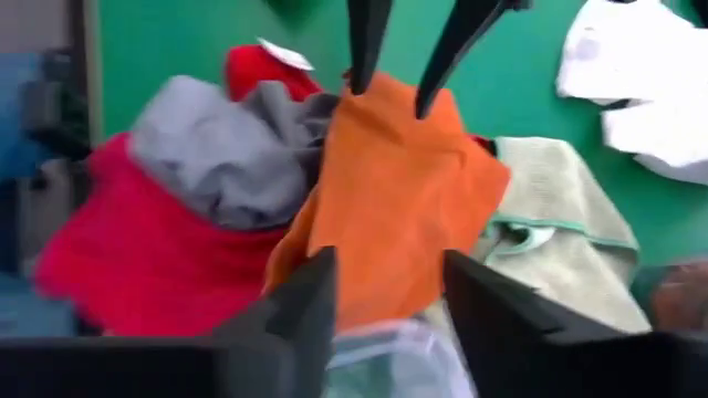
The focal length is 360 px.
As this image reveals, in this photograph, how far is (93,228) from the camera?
266mm

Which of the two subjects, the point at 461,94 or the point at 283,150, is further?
the point at 461,94

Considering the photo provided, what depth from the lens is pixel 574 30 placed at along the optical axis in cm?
41.6

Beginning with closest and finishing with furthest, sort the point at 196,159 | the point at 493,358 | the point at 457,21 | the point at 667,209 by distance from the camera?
the point at 493,358 → the point at 457,21 → the point at 196,159 → the point at 667,209

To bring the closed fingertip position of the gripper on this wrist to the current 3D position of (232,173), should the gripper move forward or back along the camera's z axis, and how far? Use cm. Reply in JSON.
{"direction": "forward", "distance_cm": 14.7}

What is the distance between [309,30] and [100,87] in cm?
21.4

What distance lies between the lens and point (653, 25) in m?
0.415

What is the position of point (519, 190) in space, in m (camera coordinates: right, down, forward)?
(0.135, -0.008, 0.296)

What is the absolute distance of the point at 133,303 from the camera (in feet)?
0.815

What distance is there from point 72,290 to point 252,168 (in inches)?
5.94

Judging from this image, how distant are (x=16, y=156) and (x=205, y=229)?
0.604 ft

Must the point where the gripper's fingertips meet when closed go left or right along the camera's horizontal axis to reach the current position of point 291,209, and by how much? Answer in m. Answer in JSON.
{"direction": "left", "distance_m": 0.058}

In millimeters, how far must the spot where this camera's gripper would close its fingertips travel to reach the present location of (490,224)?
210

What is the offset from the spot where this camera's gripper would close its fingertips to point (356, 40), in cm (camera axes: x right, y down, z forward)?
(-1.1, -9.8, 6.7)

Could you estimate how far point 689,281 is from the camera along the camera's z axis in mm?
284

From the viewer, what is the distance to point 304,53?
14.60 inches

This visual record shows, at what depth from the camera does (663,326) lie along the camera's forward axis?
29.8cm

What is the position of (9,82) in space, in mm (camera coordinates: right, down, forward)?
(-286, -98, 293)

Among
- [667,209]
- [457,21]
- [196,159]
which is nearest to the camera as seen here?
[457,21]

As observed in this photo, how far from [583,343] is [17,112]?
39.5 centimetres

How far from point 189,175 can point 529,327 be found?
0.805 feet

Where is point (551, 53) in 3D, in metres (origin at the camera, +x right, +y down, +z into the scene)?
(0.219, -0.166, 0.400)

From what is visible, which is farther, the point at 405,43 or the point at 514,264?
the point at 405,43

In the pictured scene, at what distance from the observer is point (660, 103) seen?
1.156 feet

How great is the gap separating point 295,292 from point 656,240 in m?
0.395

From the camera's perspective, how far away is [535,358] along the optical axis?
0.061m

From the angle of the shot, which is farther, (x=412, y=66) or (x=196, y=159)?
(x=412, y=66)
